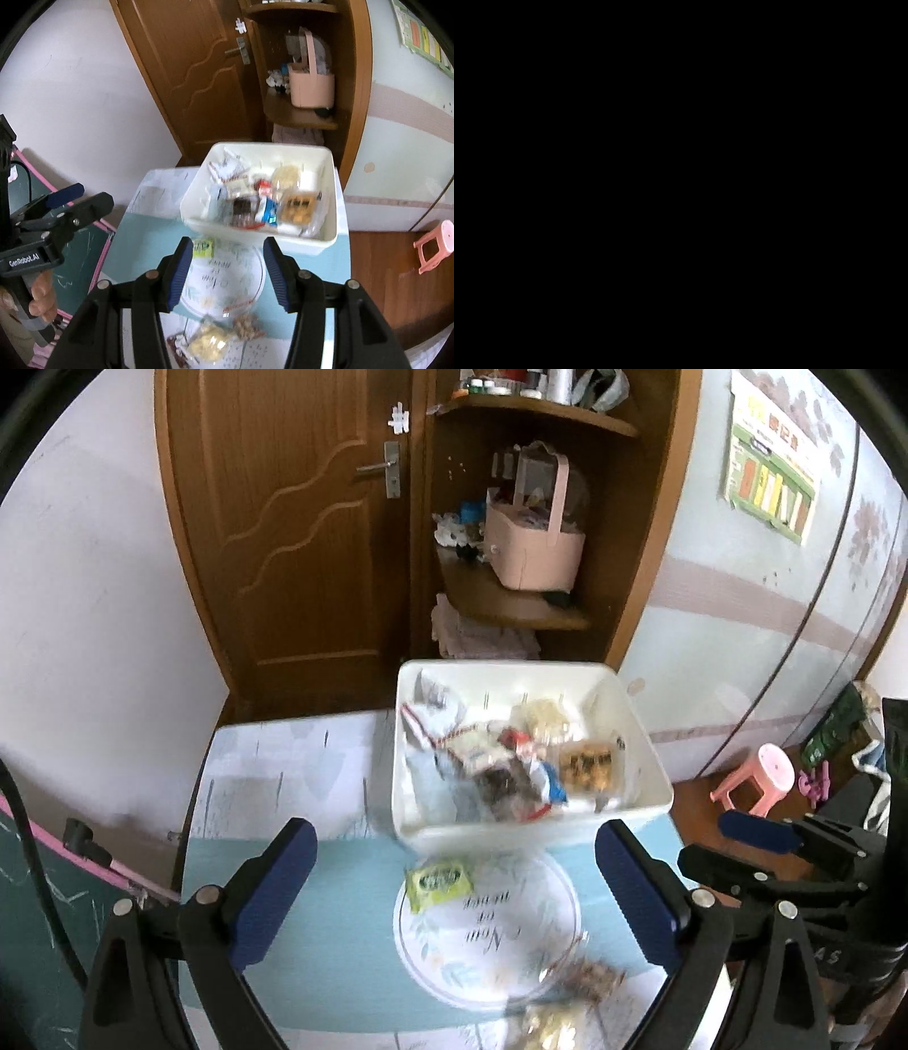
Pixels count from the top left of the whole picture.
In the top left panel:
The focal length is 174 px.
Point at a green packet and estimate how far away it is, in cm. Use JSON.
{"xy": [203, 248], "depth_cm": 36.8}
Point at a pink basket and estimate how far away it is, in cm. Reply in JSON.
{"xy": [311, 88], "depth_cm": 48.5}
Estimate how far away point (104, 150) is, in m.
0.862
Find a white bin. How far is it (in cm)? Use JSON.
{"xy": [284, 241], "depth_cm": 27.7}
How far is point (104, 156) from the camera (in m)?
0.873
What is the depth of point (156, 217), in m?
0.480
